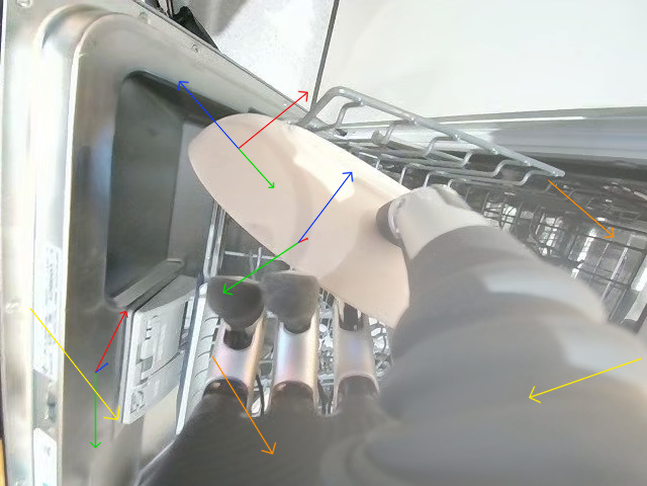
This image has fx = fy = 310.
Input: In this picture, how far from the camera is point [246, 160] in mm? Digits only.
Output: 127
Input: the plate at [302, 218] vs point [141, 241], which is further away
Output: point [141, 241]
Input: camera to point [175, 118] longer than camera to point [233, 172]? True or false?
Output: True
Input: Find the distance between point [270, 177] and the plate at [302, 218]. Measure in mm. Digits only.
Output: 22
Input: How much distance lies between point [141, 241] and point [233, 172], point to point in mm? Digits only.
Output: 176
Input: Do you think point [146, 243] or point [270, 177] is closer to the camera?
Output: point [270, 177]
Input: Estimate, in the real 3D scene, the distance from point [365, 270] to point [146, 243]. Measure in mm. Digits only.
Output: 225
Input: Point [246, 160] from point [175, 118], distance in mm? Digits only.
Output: 180
